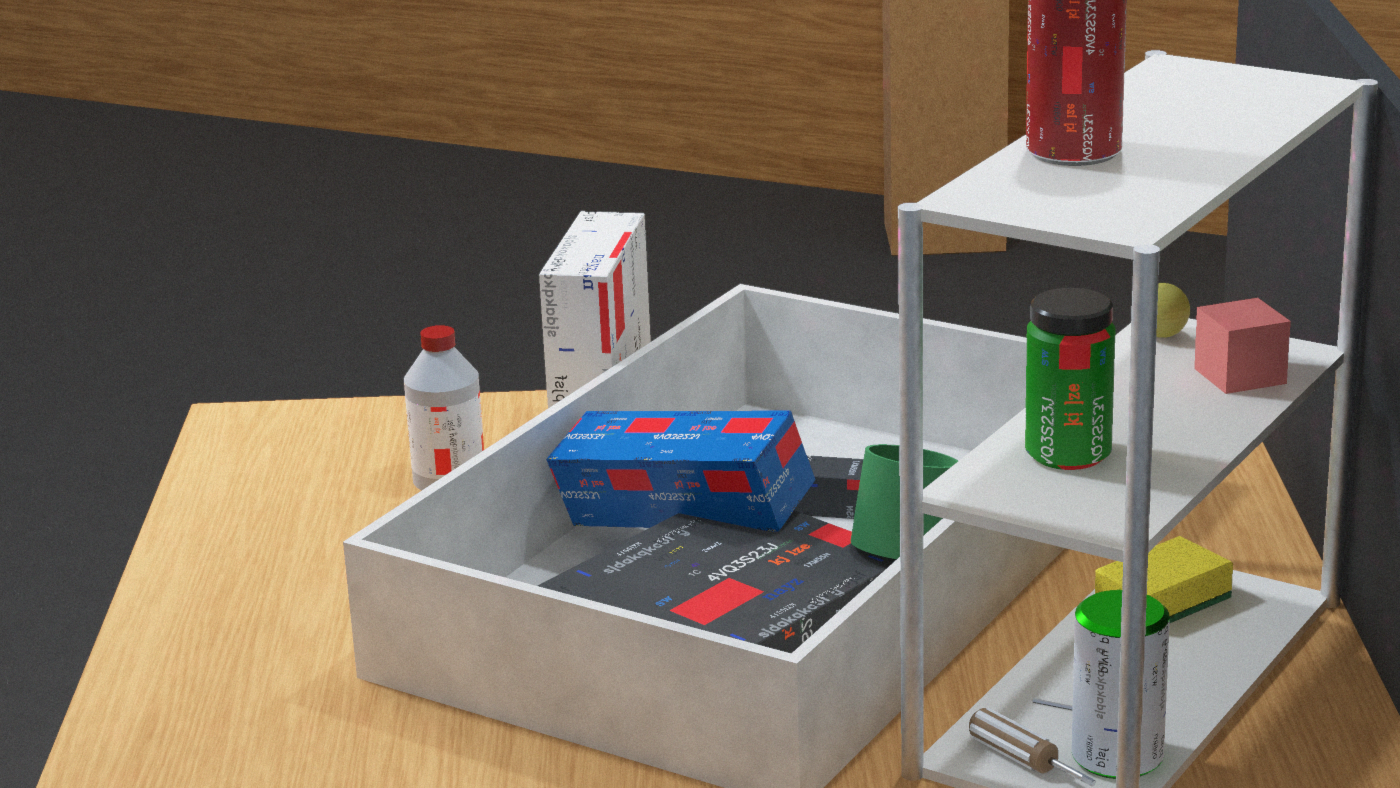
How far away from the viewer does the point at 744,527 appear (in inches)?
83.40

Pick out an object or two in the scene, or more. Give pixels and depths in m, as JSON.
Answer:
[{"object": "sponge", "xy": [1178, 577], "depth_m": 2.060}, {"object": "jar", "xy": [1070, 378], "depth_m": 1.795}]

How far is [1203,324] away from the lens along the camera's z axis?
1957 mm

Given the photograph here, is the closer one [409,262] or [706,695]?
[706,695]

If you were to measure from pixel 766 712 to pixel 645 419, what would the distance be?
41.9cm

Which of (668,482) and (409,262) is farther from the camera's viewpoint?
(409,262)

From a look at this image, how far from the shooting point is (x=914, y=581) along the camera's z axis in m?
1.814

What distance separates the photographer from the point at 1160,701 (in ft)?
6.032

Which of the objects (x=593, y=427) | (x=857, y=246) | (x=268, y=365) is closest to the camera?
(x=593, y=427)

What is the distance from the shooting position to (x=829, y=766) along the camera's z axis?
1878 millimetres

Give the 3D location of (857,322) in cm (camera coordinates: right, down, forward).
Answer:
(14.5, -6.6, 239.3)

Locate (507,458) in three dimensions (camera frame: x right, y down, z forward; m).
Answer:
(-0.159, 0.053, 2.154)

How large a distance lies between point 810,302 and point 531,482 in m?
0.366

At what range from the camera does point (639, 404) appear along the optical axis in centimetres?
232.1

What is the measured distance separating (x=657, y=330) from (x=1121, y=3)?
3195 mm

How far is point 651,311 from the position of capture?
4.996m

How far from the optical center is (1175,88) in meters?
1.924

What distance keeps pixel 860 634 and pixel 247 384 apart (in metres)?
3.018
